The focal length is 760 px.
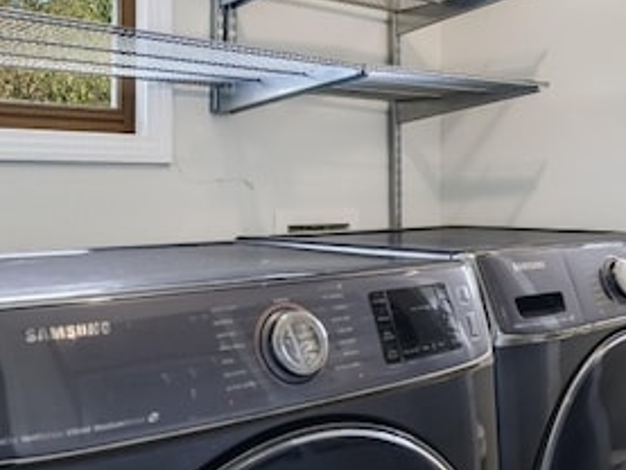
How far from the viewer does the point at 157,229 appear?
5.74ft

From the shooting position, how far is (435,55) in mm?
2296

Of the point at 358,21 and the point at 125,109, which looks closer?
the point at 125,109

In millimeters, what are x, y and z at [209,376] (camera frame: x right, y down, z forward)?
(-102, 141, 781)

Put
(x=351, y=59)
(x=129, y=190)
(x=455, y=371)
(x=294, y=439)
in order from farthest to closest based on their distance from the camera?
(x=351, y=59)
(x=129, y=190)
(x=455, y=371)
(x=294, y=439)

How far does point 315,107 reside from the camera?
203cm

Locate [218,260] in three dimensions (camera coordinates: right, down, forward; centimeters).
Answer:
(-14, 4, 120)

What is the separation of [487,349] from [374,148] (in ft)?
3.86

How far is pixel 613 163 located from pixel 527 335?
89 cm

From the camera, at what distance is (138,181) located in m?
1.72

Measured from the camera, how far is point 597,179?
1.89 metres

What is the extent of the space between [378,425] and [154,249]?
73cm

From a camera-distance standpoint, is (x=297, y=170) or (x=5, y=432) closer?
(x=5, y=432)

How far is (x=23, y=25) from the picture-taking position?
1464 mm

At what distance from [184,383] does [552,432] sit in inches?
25.9

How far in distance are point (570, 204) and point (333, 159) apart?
2.11ft

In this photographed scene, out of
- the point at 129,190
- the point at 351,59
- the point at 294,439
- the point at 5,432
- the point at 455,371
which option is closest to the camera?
the point at 5,432

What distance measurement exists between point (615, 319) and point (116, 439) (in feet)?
2.99

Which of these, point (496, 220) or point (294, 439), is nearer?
point (294, 439)

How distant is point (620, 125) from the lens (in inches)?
72.1

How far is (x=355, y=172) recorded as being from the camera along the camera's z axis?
2123 millimetres

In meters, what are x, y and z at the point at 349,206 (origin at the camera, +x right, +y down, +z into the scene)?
(0.10, -0.08, 2.11)

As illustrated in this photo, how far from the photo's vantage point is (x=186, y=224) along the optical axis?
1.80m
